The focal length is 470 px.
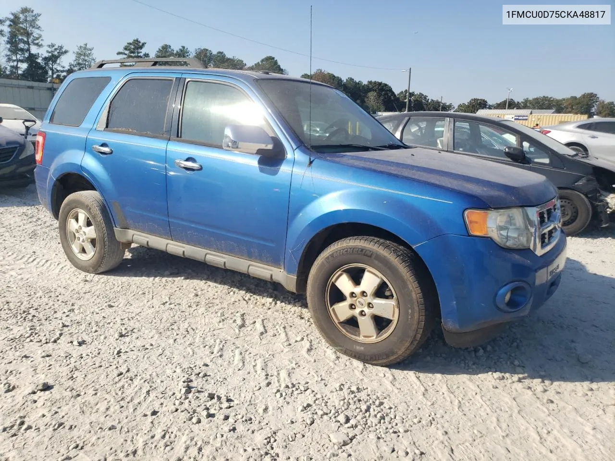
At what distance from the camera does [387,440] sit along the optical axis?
242cm

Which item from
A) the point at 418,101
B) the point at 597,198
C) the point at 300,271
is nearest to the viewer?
the point at 300,271

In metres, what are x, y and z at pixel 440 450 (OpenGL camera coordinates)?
(0.66, -1.09, -2.36)

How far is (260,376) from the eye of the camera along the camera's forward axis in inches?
116

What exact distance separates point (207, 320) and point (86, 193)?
1.86m

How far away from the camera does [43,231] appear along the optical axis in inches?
243

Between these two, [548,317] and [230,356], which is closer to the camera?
[230,356]

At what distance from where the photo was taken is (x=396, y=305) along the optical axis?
9.66 feet

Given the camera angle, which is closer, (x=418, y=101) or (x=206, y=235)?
(x=206, y=235)

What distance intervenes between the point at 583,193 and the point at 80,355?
6342 millimetres

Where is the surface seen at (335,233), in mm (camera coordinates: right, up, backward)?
(198, -19, -3346)

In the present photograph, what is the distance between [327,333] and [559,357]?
1627 millimetres

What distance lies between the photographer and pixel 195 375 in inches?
116

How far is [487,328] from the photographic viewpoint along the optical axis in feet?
9.66

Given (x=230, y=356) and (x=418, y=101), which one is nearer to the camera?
(x=230, y=356)

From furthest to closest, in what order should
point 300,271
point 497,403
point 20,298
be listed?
point 20,298
point 300,271
point 497,403

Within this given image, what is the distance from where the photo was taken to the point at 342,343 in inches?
126

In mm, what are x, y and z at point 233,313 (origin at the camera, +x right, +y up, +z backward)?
(-602, -672, -3848)

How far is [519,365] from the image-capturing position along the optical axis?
318 centimetres

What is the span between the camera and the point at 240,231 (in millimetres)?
3547

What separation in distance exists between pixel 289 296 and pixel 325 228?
4.10 ft

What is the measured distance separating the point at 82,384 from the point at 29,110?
127ft

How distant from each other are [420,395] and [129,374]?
1767mm
